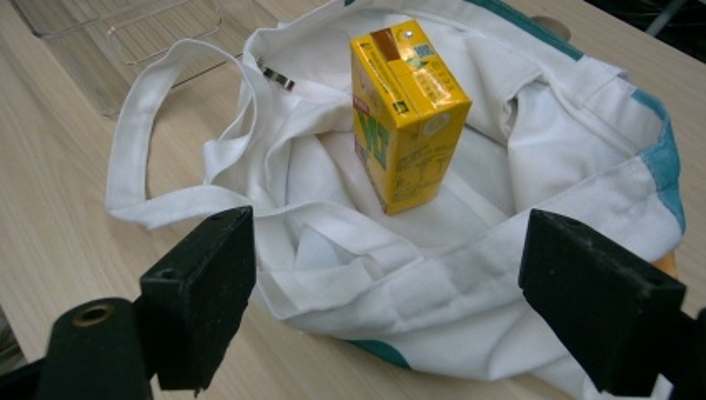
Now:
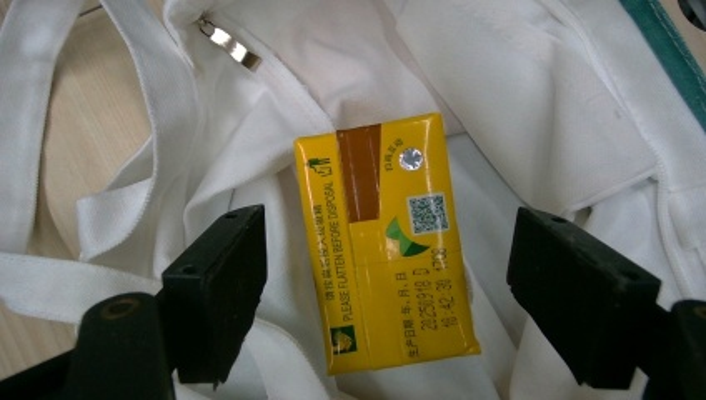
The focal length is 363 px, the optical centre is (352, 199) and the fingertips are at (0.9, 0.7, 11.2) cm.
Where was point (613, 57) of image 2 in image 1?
[496, 34]
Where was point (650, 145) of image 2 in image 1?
[532, 61]
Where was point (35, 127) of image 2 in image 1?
[142, 152]
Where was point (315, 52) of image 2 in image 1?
[327, 75]
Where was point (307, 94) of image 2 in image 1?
[331, 88]
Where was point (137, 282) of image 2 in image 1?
[242, 199]
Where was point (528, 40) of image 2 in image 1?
[451, 42]
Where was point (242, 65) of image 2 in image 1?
[283, 89]
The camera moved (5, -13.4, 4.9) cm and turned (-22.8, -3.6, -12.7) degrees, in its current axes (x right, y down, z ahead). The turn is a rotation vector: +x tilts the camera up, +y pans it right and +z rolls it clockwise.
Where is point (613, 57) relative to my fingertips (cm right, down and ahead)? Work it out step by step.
Same point in image 1: (496, 34)
Lens distortion: small
Without the rotation = (496, 34) rotated by (22.8, 3.6, 12.7) degrees = (639, -144)
Shift in y = -144 − 57 = -201 px
Pixels from centre = -144 − 199 = -343 px
Depth = (focal length × move down − pixels from centre × move ahead) ÷ shift = (363 × (-13.4) − (-343) × 4.9) ÷ (-201) = (-4864.2 − (-1680.7)) ÷ (-201) = -3183.5 ÷ (-201) = 15.8 cm
Right of the camera ≈ 11.5 cm
Down from the camera ≈ -6.3 cm
From the fingertips = (right, down, depth) − fingertips = (11.5, -6.3, 15.8) − (0.9, 0.7, 11.2) = (10.6, -7.0, 4.6) cm
Is that point where the fingertips would close? no
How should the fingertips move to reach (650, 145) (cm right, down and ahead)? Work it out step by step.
Same point in image 1: (532, 61)
Lens distortion: small
Without the rotation = (532, 61) rotated by (22.8, 3.6, 12.7) degrees = (668, -89)
Shift in y = -89 − 145 = -234 px
Pixels from centre = -89 − 199 = -288 px
Depth = (focal length × move down − pixels from centre × move ahead) ÷ shift = (363 × (-13.4) − (-288) × 4.9) ÷ (-234) = (-4864.2 − (-1411.2)) ÷ (-234) = -3453 ÷ (-234) = 14.8 cm
Right of the camera = (x − centre x) × depth ÷ focal length = (650 − 352) × 14.8 ÷ 363 = 12.1 cm
Down from the camera = (y − centre y) × depth ÷ focal length = (145 − 199) × 14.8 ÷ 363 = -2.2 cm
From the fingertips = (right, down, depth) − fingertips = (12.1, -2.2, 14.8) − (0.9, 0.7, 11.2) = (11.2, -2.9, 3.6) cm
Is that point where the fingertips would close? no
